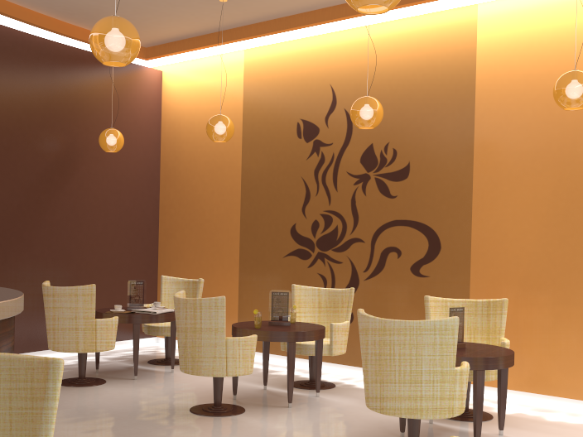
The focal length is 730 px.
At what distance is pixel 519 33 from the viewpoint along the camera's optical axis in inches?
281

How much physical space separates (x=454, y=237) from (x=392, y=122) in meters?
1.43

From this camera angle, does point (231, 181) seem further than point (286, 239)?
Yes

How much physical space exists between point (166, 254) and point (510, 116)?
5.04 meters

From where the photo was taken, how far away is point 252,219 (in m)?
9.13

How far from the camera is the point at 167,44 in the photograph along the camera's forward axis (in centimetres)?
956

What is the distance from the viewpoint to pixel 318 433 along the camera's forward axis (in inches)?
220

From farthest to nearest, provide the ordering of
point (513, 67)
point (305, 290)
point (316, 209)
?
point (316, 209)
point (305, 290)
point (513, 67)

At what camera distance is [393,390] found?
471cm

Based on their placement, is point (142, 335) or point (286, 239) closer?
point (286, 239)

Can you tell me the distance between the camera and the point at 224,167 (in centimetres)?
946

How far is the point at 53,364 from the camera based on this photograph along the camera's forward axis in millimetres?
2631

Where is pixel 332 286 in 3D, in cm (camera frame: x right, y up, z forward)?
(47, -78, 834)

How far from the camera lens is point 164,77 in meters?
10.2

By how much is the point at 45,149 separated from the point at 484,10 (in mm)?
5140

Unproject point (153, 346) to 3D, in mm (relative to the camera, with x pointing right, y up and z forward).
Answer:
(-1882, -1746, 9923)

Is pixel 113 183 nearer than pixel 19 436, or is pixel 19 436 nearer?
pixel 19 436

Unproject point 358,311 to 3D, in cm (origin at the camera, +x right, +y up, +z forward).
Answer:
(46, -64, 501)

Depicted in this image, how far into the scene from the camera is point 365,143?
8152 mm

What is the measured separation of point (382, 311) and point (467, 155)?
6.20ft

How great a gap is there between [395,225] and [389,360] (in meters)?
3.30

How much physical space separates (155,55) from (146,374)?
426 centimetres

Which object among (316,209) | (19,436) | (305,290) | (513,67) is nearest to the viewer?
(19,436)
